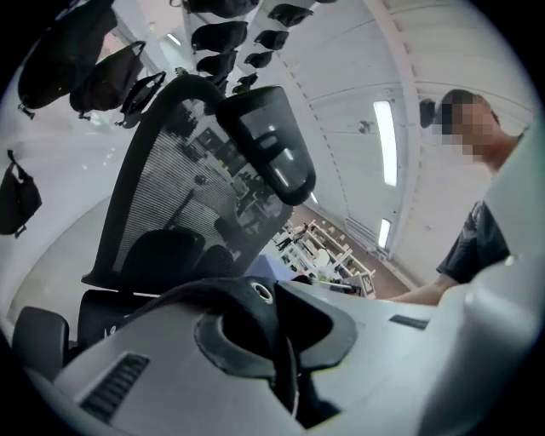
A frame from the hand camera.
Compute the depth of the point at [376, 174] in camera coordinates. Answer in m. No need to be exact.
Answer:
Approx. 2.06 m.
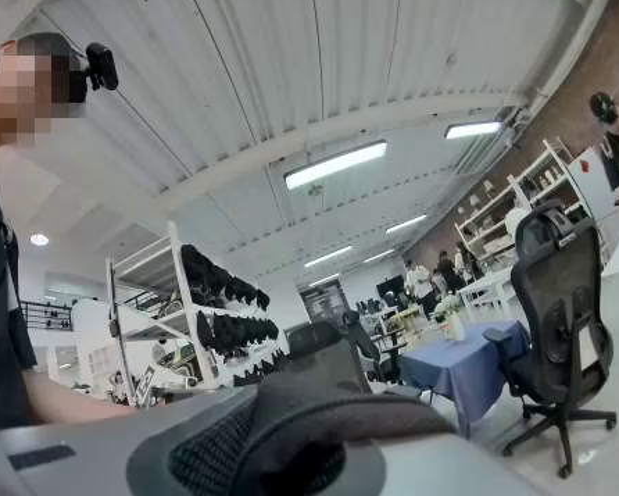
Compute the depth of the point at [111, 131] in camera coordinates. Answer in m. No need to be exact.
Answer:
Approx. 1.12 m.
